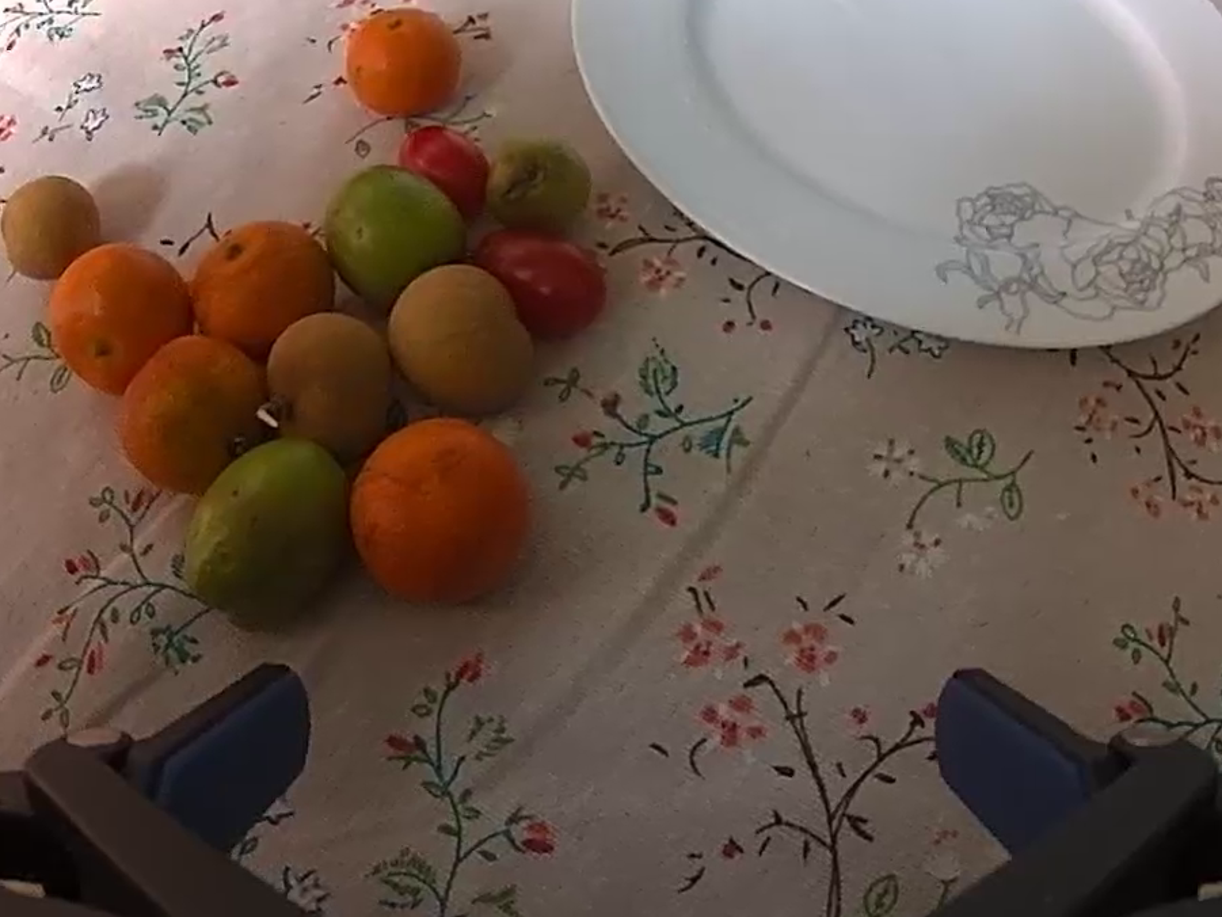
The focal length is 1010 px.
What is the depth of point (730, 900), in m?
0.16
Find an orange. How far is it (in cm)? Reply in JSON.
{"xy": [442, 498], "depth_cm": 17.3}
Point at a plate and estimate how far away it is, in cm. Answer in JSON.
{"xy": [909, 75], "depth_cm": 25.8}
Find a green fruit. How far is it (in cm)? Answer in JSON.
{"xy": [269, 529], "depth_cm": 17.3}
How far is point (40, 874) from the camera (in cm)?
7.6
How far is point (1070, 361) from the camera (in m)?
0.22
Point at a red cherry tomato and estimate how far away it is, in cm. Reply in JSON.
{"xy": [555, 284], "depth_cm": 20.9}
